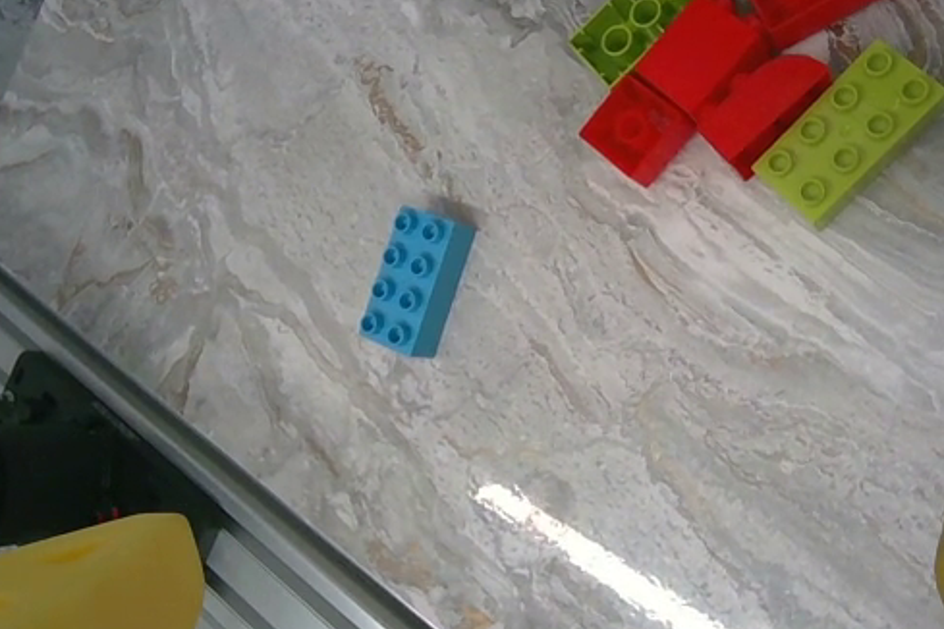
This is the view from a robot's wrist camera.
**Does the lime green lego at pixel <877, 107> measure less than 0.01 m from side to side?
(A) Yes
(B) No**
(B)

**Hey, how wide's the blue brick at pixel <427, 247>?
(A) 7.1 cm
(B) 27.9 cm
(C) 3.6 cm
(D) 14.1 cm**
(C)

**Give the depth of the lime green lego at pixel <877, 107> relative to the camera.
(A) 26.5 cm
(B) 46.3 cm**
(A)

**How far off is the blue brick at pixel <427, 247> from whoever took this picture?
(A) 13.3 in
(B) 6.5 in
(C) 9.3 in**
(A)

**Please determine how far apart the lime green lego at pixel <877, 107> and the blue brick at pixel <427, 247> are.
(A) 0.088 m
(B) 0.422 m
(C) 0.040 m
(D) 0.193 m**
(D)

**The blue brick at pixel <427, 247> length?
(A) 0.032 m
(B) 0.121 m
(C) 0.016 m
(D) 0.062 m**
(D)

